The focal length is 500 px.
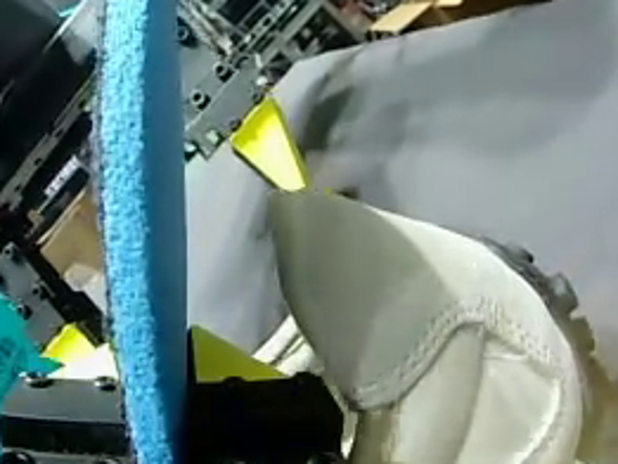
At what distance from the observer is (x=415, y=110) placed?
0.382 meters

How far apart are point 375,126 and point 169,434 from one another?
1.258ft

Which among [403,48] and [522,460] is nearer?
[522,460]

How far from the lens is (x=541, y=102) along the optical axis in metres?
0.257

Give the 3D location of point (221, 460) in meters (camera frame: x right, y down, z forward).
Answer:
(-0.012, 0.038, 0.076)

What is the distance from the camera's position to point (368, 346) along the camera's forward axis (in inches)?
3.49

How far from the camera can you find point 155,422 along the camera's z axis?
69 millimetres

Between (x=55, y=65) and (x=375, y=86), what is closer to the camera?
(x=55, y=65)

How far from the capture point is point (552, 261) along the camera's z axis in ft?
0.614

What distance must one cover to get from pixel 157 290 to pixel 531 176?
0.695 feet

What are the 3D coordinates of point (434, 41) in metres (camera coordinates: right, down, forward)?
(0.125, -0.173, 0.442)

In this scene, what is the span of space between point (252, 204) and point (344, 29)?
6.904 ft

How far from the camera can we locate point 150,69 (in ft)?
0.192

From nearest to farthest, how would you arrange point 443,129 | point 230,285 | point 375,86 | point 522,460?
point 522,460 < point 443,129 < point 230,285 < point 375,86

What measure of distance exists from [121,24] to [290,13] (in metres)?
2.438

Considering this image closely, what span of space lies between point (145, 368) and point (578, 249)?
173 millimetres

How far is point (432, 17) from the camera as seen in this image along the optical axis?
5.778 ft

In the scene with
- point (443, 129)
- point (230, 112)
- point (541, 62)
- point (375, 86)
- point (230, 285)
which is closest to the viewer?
point (230, 112)

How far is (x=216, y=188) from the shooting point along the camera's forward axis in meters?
0.708

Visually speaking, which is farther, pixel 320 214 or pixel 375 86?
pixel 375 86

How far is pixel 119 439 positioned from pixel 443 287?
0.200ft

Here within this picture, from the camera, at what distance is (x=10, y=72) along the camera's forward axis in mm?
156

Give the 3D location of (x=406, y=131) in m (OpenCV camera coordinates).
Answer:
(0.075, -0.073, 0.372)
